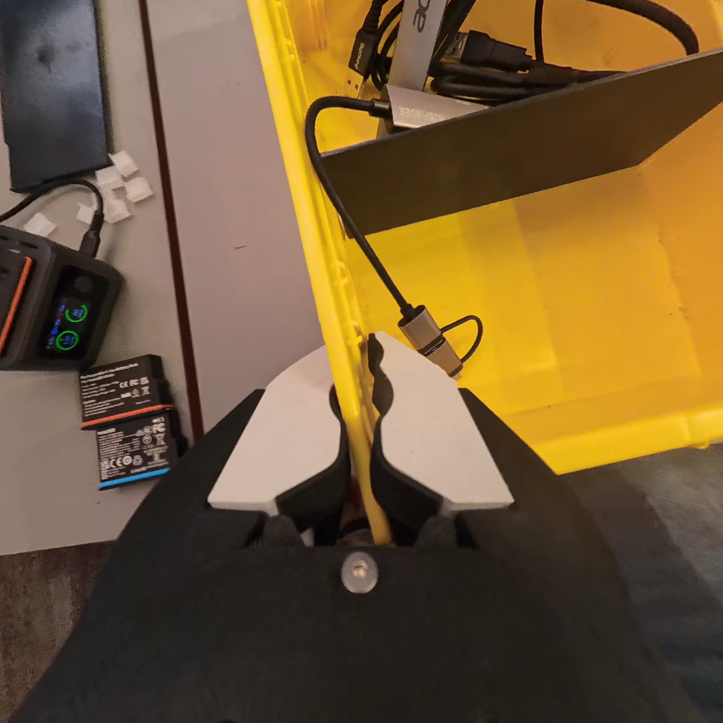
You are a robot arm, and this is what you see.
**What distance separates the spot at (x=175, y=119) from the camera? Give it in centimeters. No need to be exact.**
roughly 21 cm

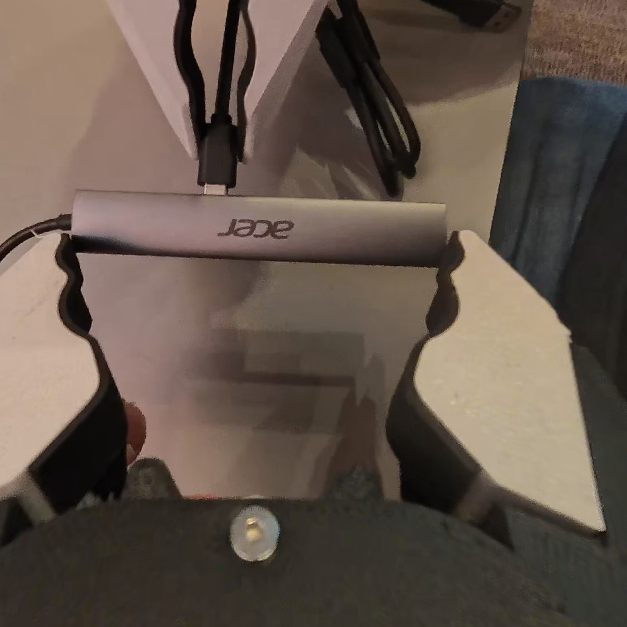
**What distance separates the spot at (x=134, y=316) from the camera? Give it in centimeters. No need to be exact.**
roughly 18 cm

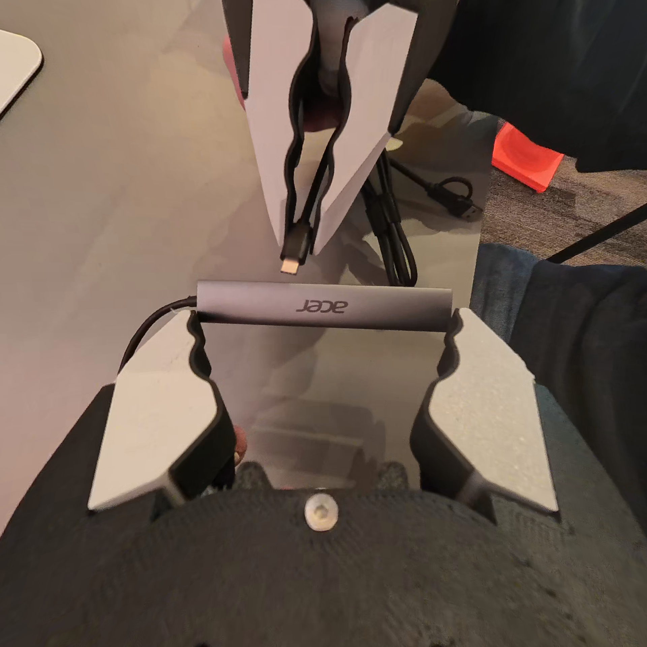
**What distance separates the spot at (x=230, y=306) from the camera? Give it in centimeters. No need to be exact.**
roughly 13 cm

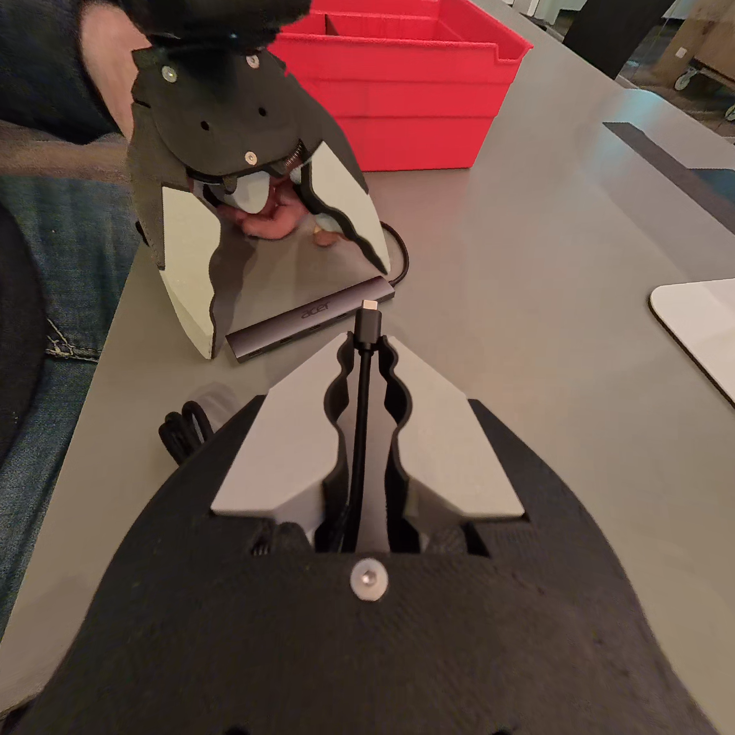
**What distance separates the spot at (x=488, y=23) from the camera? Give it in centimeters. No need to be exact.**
roughly 30 cm

